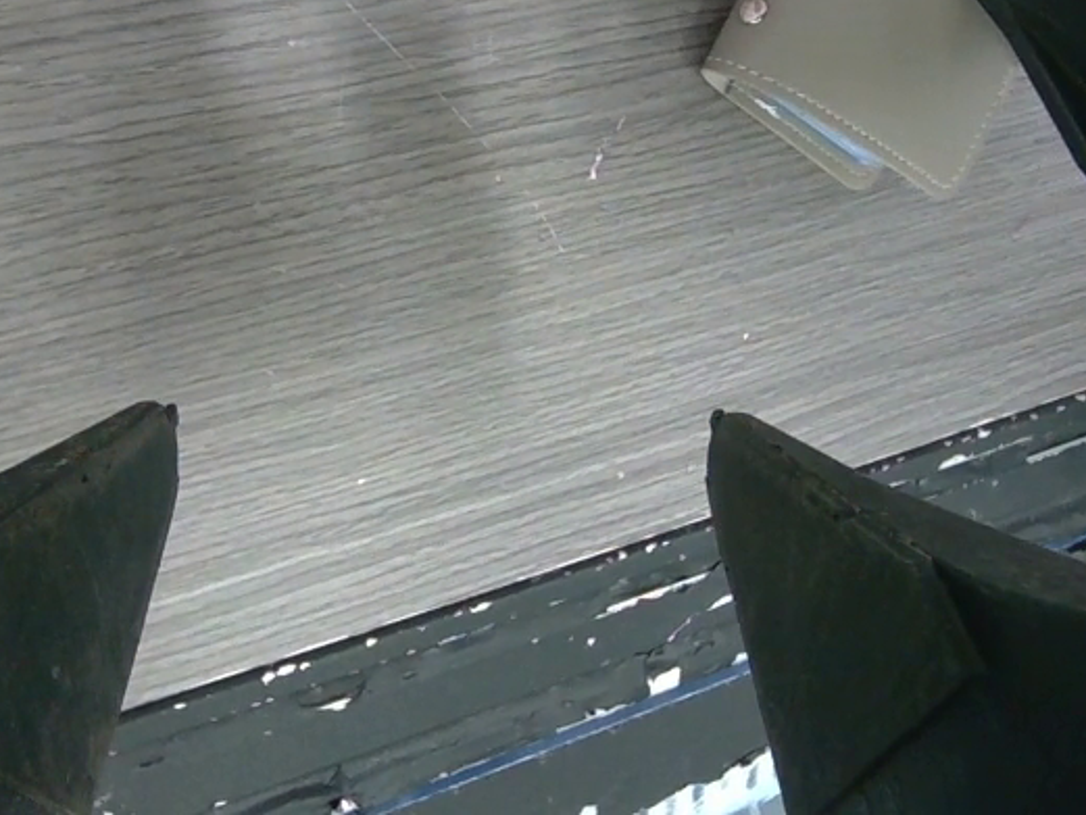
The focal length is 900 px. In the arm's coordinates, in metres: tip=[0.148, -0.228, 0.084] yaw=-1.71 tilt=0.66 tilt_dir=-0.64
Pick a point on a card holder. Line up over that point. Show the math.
Card holder: at (861, 55)
Spot straight below the gripper: (337, 311)
Error right in the picture ≈ 0.117 m
Error up in the picture ≈ 0.058 m
Picture right, in the arm's axes = (cos(yaw), sin(yaw)) = (cos(-1.71), sin(-1.71)) = (-0.139, -0.990)
Picture up, in the arm's axes = (-sin(yaw), cos(yaw)) = (0.990, -0.139)
Move = error right * picture right + error up * picture up = 0.117 * (-0.139, -0.990) + 0.058 * (0.990, -0.139) = (0.041, -0.124) m
New position = tip + move = (0.148, -0.228) + (0.041, -0.124) = (0.189, -0.352) m
Distance to move = sqrt(0.041^2 + (-0.124)^2) = 0.131 m
Lined up to begin with (within 0.02 m)? 0.131 >= 0.02, so no
